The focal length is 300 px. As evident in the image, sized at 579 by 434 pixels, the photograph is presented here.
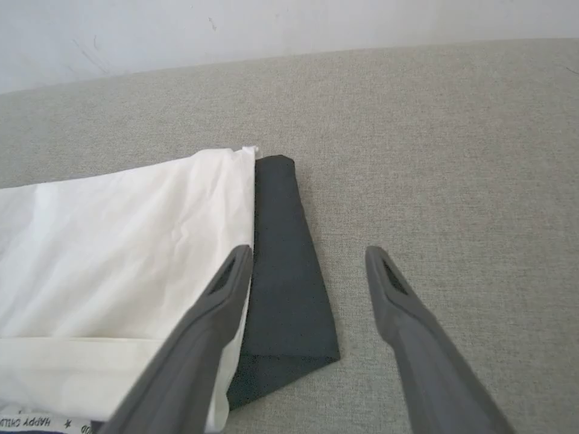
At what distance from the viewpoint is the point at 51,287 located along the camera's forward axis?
21.3cm

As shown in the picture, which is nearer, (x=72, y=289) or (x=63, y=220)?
(x=72, y=289)

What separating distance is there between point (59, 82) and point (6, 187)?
0.43 meters

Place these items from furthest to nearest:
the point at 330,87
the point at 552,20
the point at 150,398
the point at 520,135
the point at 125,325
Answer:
1. the point at 552,20
2. the point at 330,87
3. the point at 520,135
4. the point at 125,325
5. the point at 150,398

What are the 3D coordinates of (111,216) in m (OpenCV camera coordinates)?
(-0.141, -0.001, 0.243)

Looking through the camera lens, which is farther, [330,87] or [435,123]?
[330,87]

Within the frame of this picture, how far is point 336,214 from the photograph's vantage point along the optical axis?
0.721ft

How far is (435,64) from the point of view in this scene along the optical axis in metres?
0.31

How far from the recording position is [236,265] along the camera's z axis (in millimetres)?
100

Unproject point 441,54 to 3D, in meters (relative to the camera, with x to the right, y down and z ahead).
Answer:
(0.168, -0.181, 0.318)

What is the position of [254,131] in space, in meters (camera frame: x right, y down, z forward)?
(-0.033, -0.081, 0.286)

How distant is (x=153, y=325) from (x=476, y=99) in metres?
0.32

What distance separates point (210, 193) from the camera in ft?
0.77

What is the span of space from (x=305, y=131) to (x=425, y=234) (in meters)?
0.14

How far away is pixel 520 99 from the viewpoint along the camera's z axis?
0.845 ft

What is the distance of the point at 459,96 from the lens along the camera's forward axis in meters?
0.27

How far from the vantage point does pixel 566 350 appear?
0.503ft

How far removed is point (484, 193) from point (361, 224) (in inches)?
3.69

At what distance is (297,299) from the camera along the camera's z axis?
0.19 meters

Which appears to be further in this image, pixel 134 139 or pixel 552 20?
pixel 552 20

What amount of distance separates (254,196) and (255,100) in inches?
5.51

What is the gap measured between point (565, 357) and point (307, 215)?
0.18 metres

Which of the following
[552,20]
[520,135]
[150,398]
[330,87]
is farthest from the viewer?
[552,20]
